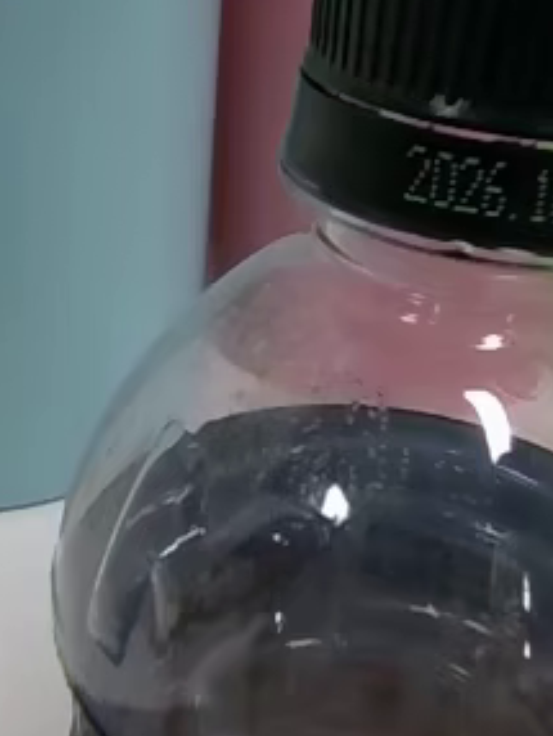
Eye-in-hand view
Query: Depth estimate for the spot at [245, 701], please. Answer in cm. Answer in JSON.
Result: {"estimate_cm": 8.3}
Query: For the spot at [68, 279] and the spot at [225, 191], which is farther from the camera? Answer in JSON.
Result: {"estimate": "spot at [225, 191]"}
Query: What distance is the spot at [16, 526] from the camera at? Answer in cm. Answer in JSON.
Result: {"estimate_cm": 29.8}
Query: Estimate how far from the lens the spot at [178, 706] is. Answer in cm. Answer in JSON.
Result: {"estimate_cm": 8.5}
